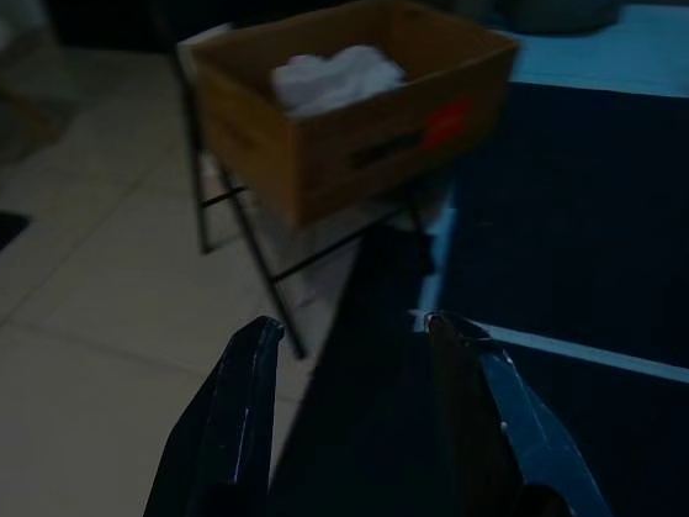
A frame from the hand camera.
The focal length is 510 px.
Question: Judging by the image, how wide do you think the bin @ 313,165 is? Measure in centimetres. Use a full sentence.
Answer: The true width of the bin @ 313,165 is 51.8cm.

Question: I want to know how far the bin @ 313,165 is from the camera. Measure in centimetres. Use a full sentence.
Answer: The z-distance from the camera to the bin @ 313,165 is 69.0cm.

